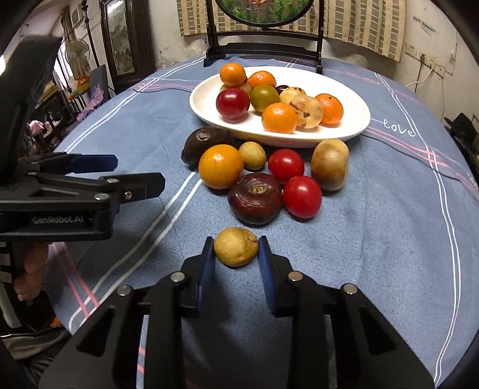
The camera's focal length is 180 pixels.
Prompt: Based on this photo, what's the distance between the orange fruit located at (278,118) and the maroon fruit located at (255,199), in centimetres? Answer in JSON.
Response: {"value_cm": 9.1}

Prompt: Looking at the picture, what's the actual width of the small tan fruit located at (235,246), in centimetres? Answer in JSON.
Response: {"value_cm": 2.6}

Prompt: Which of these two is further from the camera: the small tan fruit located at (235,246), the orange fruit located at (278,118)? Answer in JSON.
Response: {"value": "orange fruit"}

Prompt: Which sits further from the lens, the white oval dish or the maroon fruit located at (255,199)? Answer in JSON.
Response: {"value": "white oval dish"}

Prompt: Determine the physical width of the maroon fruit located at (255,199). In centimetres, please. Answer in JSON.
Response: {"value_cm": 4.1}

